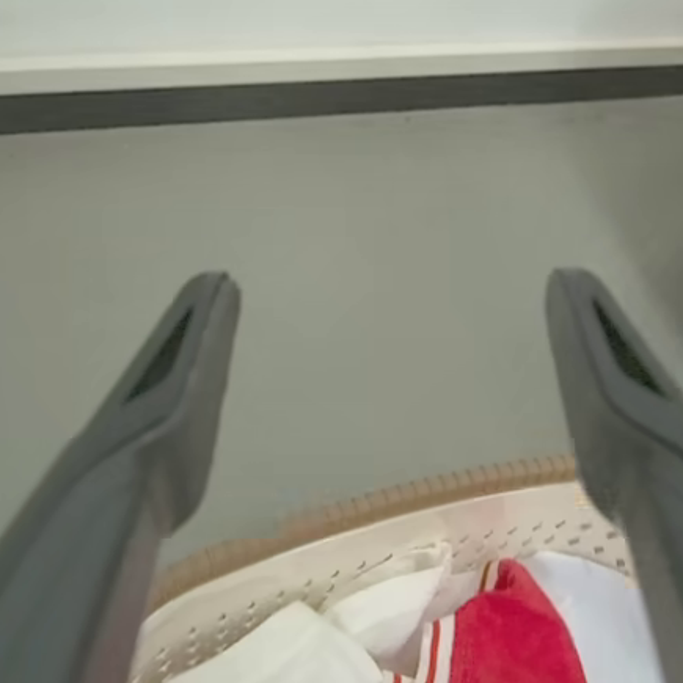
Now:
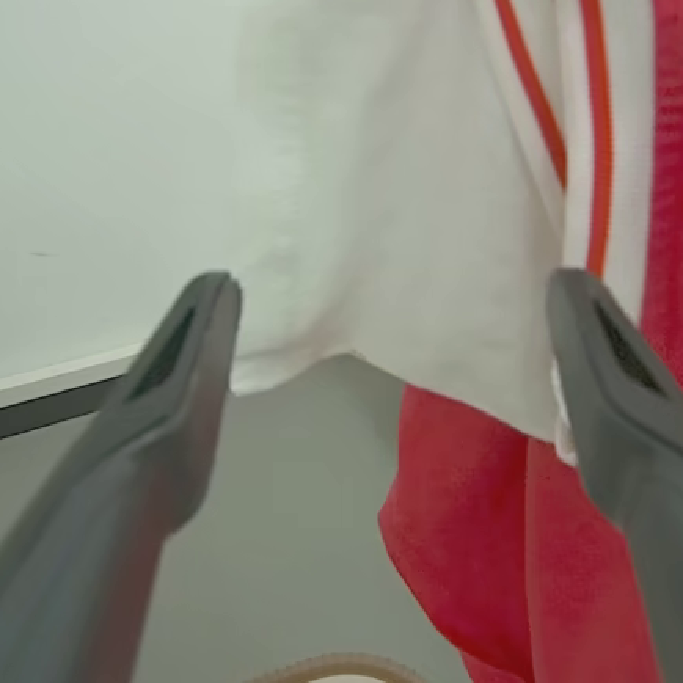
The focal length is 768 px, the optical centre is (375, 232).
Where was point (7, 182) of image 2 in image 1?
out of view
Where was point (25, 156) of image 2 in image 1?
out of view
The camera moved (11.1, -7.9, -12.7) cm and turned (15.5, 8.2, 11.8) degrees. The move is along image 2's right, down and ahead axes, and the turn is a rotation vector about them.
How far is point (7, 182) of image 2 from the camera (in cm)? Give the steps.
Match in image 1: out of view, so can't triangulate
Depth by eye ≈ 62.6 cm
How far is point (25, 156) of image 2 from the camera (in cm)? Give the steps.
Match in image 1: out of view, so can't triangulate
Depth by eye ≈ 62.5 cm
